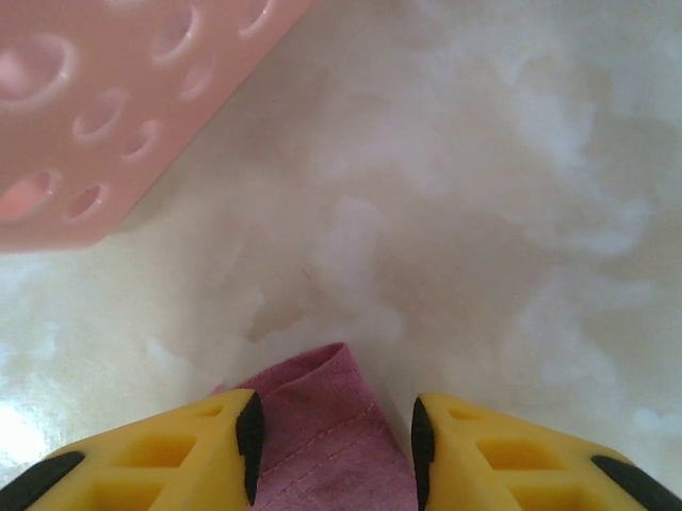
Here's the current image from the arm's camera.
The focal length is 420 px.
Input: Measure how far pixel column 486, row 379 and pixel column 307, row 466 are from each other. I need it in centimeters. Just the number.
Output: 4.6
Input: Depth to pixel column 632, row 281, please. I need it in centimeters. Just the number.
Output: 9.9
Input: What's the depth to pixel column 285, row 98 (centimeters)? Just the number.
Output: 9.5
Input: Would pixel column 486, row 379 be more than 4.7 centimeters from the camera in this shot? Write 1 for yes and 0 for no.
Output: 1
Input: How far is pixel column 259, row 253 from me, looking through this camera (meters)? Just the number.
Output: 0.096
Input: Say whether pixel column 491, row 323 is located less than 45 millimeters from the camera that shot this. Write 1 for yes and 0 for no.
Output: 0
